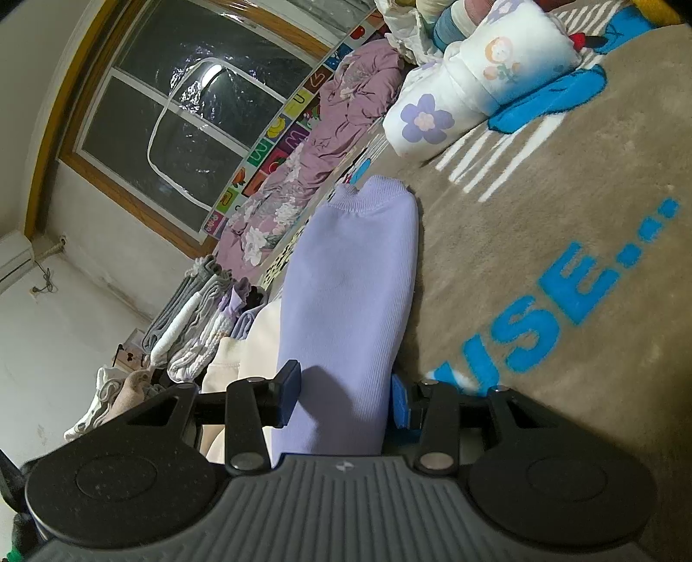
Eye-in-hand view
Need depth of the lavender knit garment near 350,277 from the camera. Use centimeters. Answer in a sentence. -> The range from the camera to the lavender knit garment near 350,277 is 17.6 centimeters.
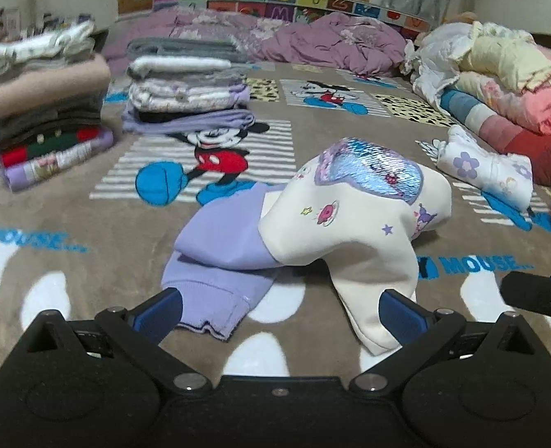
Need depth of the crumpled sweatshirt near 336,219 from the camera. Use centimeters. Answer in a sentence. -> The range from the camera to the crumpled sweatshirt near 336,219 is 25.1 centimeters.
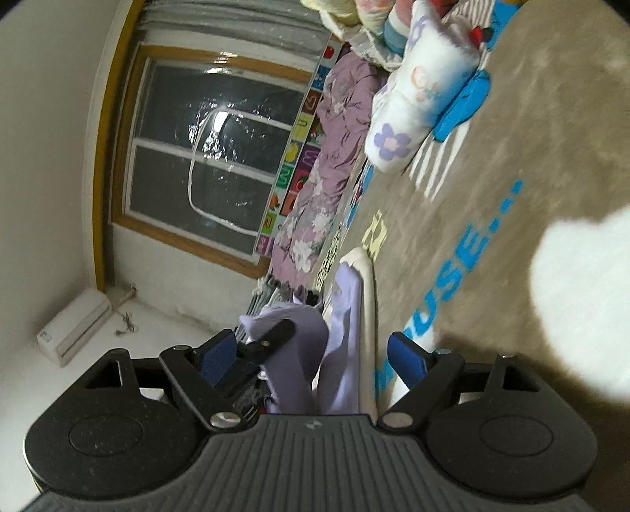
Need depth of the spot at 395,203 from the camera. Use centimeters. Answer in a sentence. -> The range from the camera to the spot at 395,203 is 36.7 centimeters.
